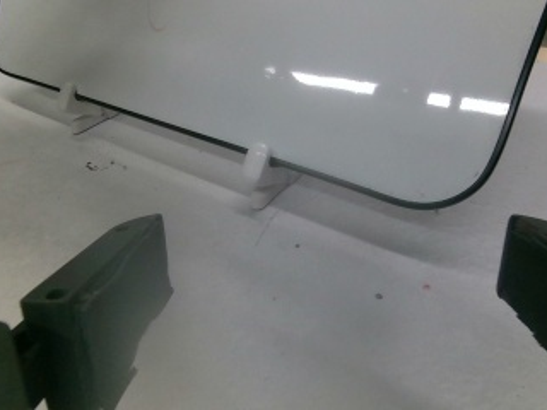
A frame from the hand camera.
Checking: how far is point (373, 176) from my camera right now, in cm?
16.4
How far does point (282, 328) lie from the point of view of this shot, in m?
0.150
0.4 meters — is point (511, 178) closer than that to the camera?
Yes.
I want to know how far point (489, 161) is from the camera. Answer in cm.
14.3
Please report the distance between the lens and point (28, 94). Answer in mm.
342
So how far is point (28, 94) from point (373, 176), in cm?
32.8
